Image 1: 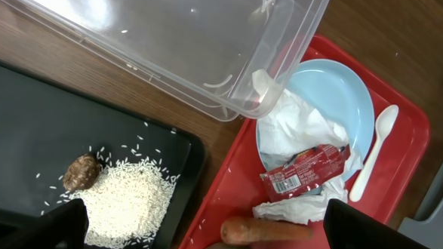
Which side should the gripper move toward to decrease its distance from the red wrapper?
right
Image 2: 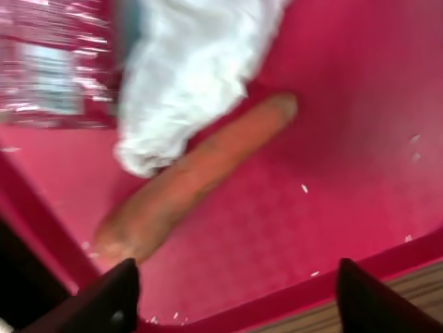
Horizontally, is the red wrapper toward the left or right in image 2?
left
